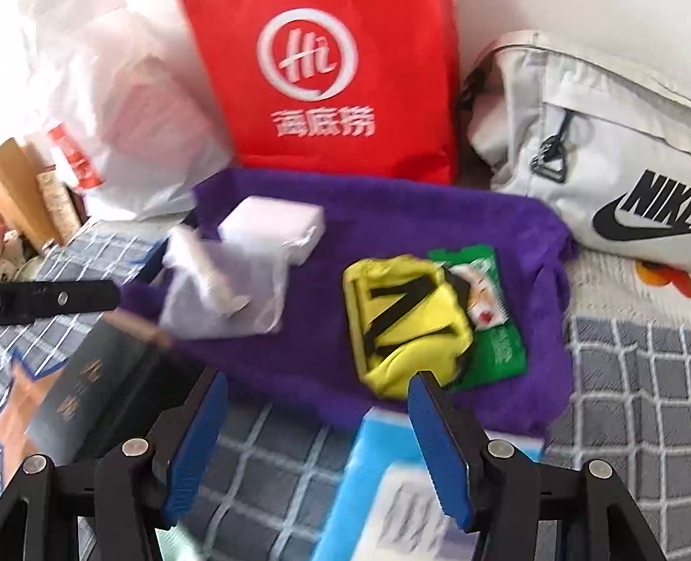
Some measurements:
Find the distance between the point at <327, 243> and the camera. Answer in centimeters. 32.4 cm
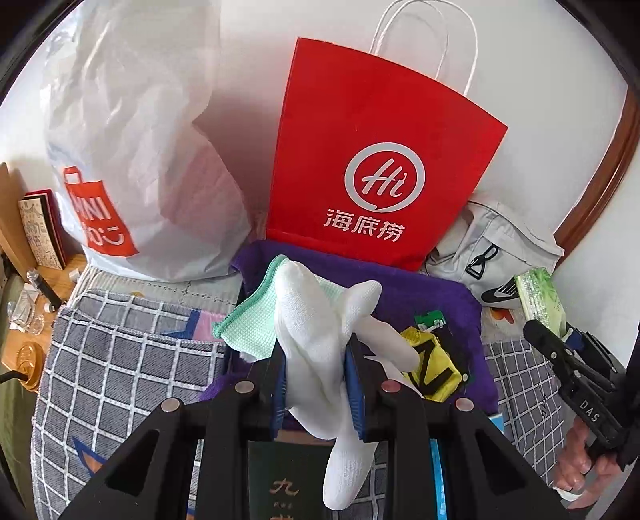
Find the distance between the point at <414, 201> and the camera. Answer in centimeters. 25.0 cm
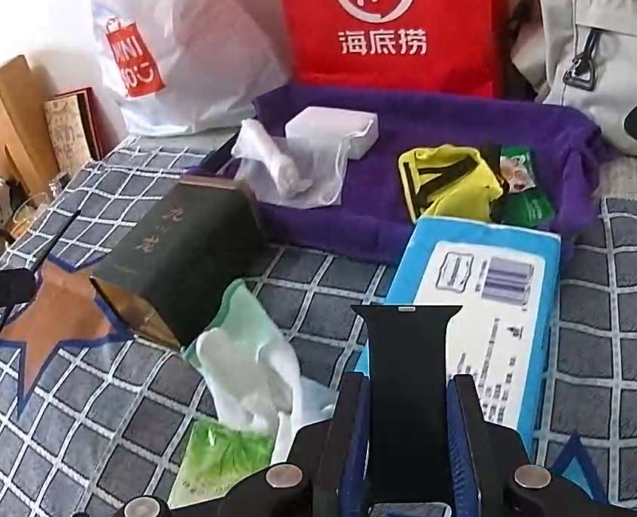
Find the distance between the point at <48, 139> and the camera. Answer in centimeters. 92.5 cm
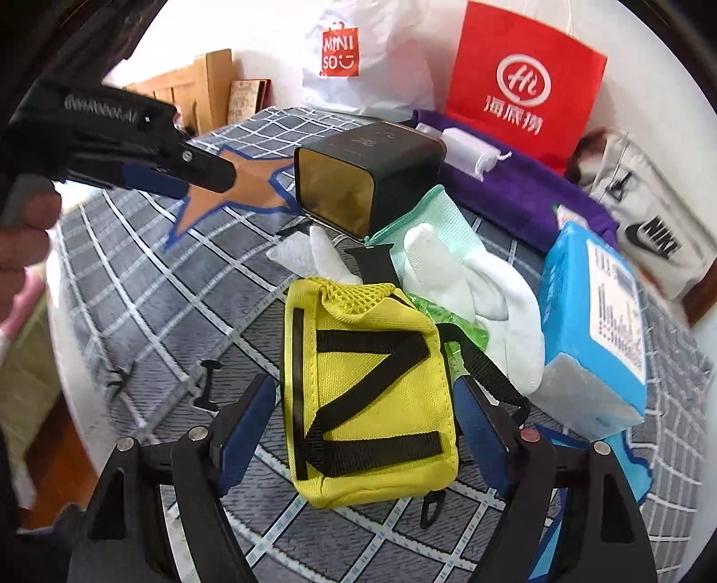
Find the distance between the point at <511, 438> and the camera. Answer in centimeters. 6.7 cm
